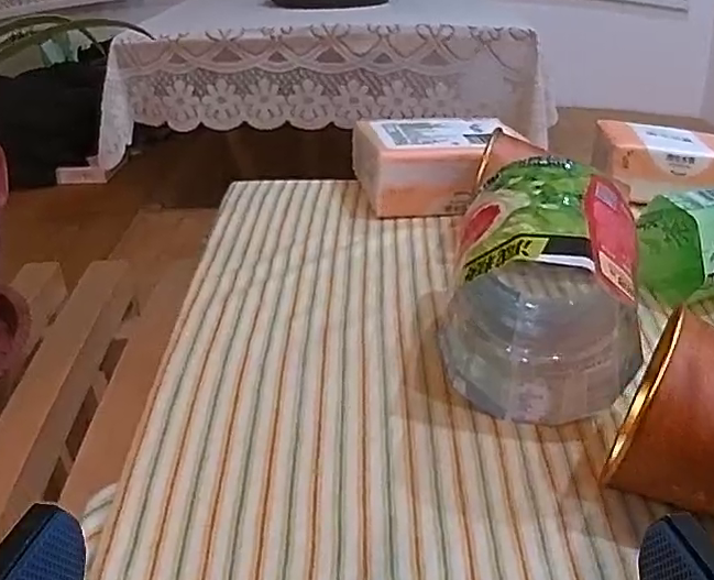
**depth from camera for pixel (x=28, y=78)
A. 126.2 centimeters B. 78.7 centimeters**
A

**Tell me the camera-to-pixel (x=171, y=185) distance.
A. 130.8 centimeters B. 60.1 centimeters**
A

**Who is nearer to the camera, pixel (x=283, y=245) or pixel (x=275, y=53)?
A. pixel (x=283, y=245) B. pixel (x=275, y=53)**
A

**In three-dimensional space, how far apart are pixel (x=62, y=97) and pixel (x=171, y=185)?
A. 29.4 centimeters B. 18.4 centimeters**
A

